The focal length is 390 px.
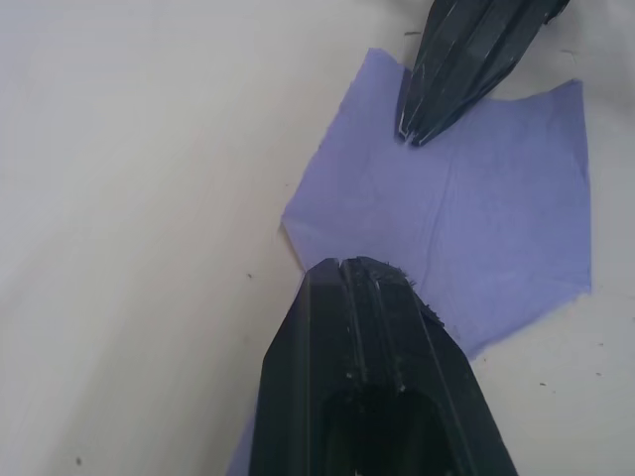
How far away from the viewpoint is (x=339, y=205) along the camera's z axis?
11.4 cm

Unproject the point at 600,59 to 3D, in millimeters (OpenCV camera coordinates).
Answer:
(111, -70, 151)

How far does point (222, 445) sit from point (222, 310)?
3.2cm

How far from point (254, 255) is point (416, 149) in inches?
2.38

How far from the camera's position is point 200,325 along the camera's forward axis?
10.2 cm

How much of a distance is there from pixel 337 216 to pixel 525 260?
5.2 centimetres

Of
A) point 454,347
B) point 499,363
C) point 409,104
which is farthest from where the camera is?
point 409,104

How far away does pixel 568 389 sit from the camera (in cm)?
9.0

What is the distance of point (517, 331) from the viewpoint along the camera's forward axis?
3.75 inches

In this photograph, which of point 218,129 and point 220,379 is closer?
point 220,379

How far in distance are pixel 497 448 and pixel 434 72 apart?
0.344 feet

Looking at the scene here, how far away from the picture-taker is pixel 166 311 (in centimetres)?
10.4

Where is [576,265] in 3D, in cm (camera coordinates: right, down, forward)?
(6.9, 0.7, 10.3)

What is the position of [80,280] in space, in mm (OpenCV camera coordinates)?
(-68, 12, 110)

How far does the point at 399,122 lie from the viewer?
13.0 centimetres

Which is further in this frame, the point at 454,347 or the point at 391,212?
the point at 391,212

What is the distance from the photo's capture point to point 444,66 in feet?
0.389

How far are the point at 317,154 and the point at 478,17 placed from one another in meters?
0.063

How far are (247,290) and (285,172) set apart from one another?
0.136 ft

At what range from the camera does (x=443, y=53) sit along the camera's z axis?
0.119 meters

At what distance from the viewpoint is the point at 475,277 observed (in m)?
0.102

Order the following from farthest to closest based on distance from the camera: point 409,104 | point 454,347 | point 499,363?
point 409,104
point 499,363
point 454,347
